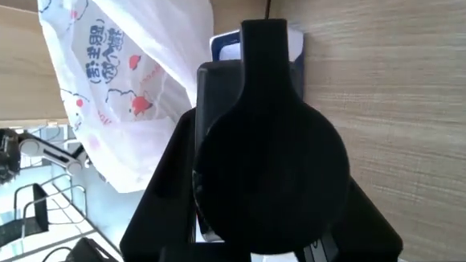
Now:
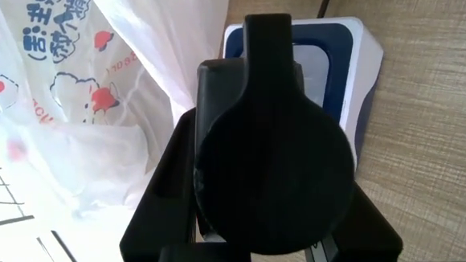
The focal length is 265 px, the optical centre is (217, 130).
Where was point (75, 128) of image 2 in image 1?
[125, 125]
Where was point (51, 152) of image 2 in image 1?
[114, 143]
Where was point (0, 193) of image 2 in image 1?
[60, 216]
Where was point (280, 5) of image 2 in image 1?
[242, 16]
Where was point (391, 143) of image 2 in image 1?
[320, 87]
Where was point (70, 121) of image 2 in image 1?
[121, 122]
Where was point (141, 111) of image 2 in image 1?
[168, 106]
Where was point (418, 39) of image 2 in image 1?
[323, 22]
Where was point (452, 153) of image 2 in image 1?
[350, 84]
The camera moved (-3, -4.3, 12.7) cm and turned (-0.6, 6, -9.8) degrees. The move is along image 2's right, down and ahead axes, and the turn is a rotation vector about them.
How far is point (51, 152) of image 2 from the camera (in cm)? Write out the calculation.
Match in image 1: (114, 143)
Lens distortion: small
With the camera's turn undone = (114, 143) rotated by (0.6, -6, 9.8) degrees = (80, 120)
Shift in y = 120 - 152 = -32 px
Pixels from centre = 120 - 130 = -10 px
Depth = (focal length · move down - pixels from centre · move ahead) / shift = (265 · (-4.3) - (-10) · 12.7) / (-32) = (-1139.5 - (-127)) / (-32) = -1012.5 / (-32) = 31.6 cm
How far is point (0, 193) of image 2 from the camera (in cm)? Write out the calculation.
Match in image 1: (60, 216)
Lens distortion: small
With the camera's turn undone = (60, 216) rotated by (0.6, -6, 9.8) degrees = (7, 187)
Shift in x = 7 - 0 = 7 px, too small to triangulate
Depth ≈ 274.3 cm
